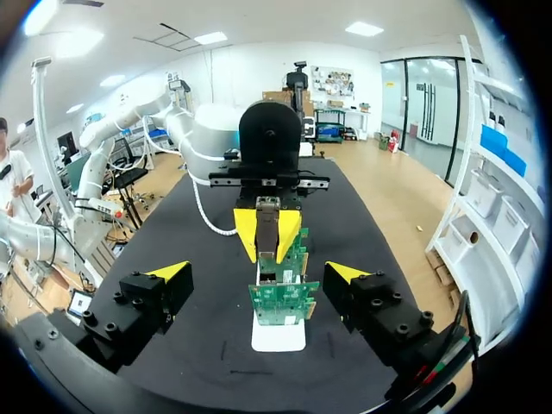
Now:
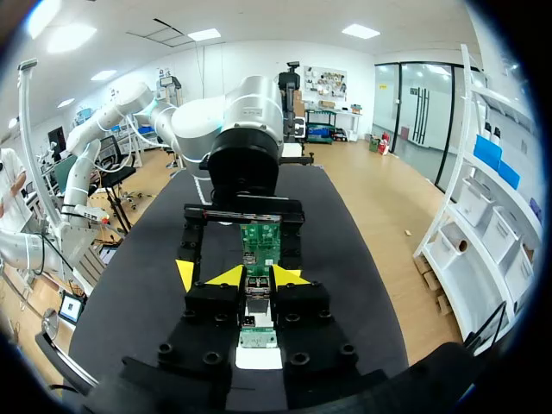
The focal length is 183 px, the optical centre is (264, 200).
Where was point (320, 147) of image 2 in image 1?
[330, 146]
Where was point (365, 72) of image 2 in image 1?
[371, 70]
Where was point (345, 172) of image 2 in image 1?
[356, 171]
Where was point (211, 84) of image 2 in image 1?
[220, 86]
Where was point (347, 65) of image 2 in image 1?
[353, 63]
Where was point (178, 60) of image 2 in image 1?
[186, 64]
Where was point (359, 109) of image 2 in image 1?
[367, 108]
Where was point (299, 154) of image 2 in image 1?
[310, 154]
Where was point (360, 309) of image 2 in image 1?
hidden
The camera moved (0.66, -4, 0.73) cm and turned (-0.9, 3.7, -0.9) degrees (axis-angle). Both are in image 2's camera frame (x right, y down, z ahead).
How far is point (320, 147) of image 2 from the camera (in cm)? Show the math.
In image 1: (330, 146)
Lens distortion: too large to triangulate
Depth by eye ≈ 339.3 cm
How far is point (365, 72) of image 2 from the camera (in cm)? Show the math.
In image 1: (371, 70)
Lens distortion: too large to triangulate
Depth by eye ≈ 296.7 cm
